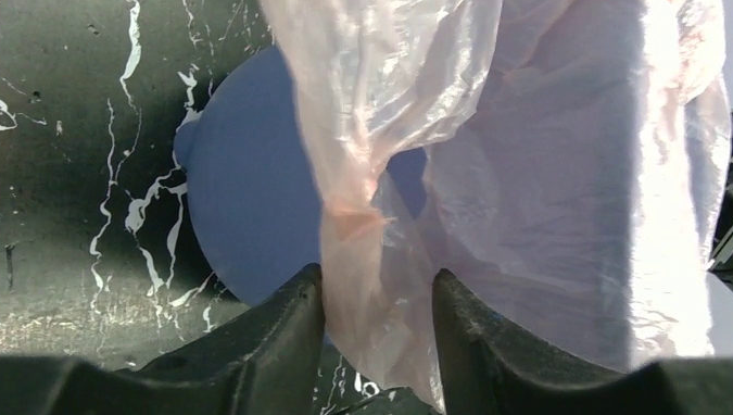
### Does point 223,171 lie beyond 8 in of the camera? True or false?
true

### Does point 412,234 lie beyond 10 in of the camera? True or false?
false

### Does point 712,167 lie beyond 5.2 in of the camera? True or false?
true

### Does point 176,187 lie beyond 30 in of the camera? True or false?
false

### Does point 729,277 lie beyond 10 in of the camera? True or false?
true

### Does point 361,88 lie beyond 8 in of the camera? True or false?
false

